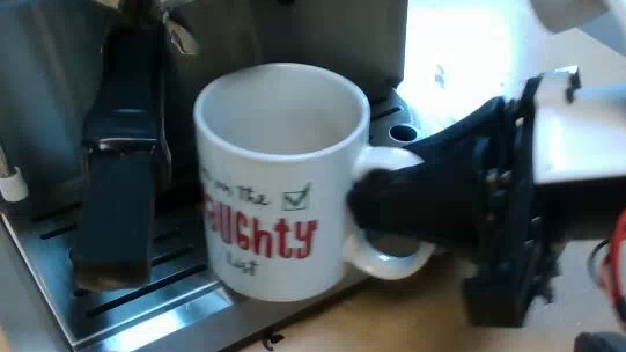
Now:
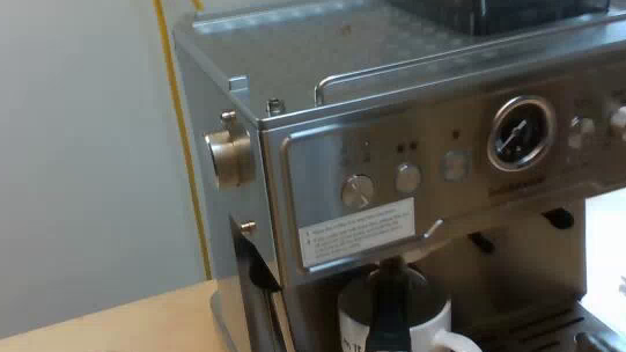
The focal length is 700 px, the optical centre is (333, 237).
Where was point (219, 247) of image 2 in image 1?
out of view
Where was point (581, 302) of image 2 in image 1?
[397, 90]
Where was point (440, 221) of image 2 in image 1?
out of view
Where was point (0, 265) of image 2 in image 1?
out of view
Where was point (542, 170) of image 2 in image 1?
out of view
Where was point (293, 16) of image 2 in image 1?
out of view
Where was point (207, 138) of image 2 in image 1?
out of view
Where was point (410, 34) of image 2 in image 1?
out of view
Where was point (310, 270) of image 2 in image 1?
out of view
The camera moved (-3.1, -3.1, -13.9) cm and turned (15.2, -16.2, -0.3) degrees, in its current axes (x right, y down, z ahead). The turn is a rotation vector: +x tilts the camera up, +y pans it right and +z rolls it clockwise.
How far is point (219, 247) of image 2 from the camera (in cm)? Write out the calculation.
Match in image 1: out of view, so can't triangulate
Depth ~ 57.4 cm
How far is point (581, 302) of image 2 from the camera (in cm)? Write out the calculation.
Match in image 1: (397, 90)
Lens distortion: small
Without the rotation = (397, 90) rotated by (-15.2, 16.2, 0.3) degrees = (606, 276)
Parallax in y = 276 - 302 = -26 px
Pixels from centre = 276 - 237 = 39 px
Depth = (focal length * move down - pixels from centre * move ahead) / parallax = (700 * (-3.1) - 39 * (-13.9)) / (-26) = (-2170 - (-542.1)) / (-26) = -1627.9 / (-26) = 62.6 cm
